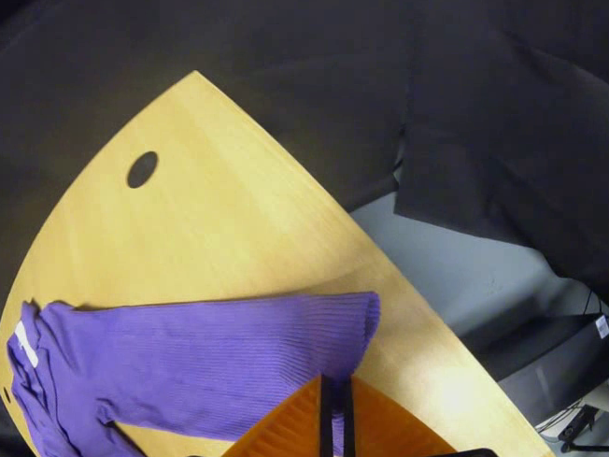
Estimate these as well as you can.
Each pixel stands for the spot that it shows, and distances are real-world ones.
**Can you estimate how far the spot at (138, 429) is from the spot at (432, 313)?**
Approx. 34.8 centimeters.

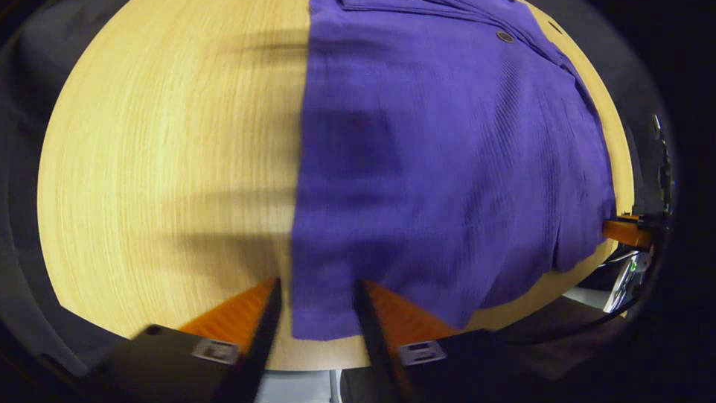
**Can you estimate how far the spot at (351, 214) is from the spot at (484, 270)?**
Approx. 11.5 centimeters.

